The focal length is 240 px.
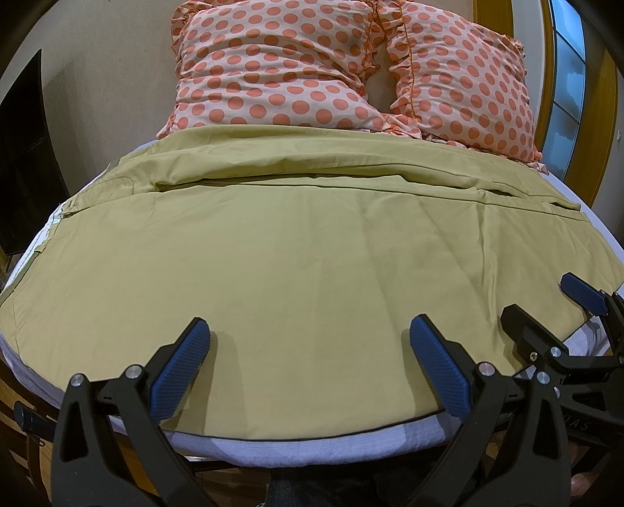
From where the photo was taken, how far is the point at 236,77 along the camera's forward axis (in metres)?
0.33

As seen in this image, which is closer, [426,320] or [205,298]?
[426,320]

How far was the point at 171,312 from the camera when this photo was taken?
12.0cm

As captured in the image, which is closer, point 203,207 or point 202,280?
point 202,280

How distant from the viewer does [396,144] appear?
268mm

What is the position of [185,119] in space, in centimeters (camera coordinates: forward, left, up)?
(33.6, 22.5, 24.2)

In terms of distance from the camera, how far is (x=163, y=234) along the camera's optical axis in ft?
0.56

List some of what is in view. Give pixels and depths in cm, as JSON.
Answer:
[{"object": "pants", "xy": [312, 250], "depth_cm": 15.5}]

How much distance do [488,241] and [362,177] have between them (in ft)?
0.46

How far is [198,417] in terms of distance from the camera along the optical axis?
0.08 m

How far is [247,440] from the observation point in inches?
2.93

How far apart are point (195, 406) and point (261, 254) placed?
3.95 inches

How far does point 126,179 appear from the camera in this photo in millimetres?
226

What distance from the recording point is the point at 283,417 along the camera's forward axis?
8.3 centimetres

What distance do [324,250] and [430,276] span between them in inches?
2.76

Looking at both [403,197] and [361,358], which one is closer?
[361,358]

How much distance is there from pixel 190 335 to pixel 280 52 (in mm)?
493

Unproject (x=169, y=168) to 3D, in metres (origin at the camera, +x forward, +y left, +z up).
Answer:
(0.223, 0.160, 0.097)
